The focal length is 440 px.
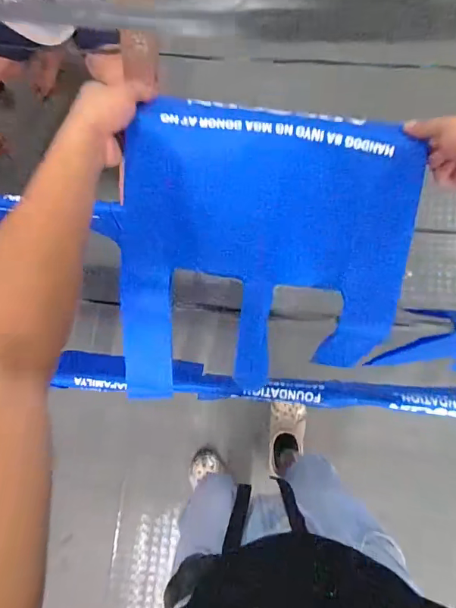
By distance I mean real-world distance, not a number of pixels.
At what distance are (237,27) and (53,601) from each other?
6.387 feet

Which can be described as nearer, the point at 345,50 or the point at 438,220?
the point at 438,220

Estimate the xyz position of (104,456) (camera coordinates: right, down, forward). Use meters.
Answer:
(-0.371, 0.455, 1.316)

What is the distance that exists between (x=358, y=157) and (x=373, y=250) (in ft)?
0.34

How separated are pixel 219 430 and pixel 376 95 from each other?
1.42 m

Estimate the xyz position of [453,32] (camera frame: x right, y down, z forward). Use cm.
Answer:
(74.8, -90.1, 145.6)

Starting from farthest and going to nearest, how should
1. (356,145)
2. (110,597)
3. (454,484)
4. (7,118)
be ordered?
1. (7,118)
2. (454,484)
3. (110,597)
4. (356,145)

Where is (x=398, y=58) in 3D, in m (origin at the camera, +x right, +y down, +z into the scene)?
(0.624, -0.899, 1.610)

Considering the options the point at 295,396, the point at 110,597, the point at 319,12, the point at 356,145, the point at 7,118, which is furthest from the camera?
the point at 7,118

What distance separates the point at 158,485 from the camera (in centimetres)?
134.7

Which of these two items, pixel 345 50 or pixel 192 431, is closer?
pixel 192 431

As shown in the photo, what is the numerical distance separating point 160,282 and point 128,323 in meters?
0.06

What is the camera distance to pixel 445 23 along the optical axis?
1.44 meters

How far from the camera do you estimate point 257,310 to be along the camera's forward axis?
0.48 meters

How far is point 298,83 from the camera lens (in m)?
1.69

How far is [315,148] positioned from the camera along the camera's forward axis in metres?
0.48

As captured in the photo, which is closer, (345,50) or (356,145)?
(356,145)

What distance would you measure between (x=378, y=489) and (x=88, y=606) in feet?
3.21

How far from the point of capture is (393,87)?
169.1cm

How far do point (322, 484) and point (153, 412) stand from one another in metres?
0.67

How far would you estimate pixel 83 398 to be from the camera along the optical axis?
1288 mm

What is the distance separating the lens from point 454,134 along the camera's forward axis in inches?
18.05

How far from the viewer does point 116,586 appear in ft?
4.18
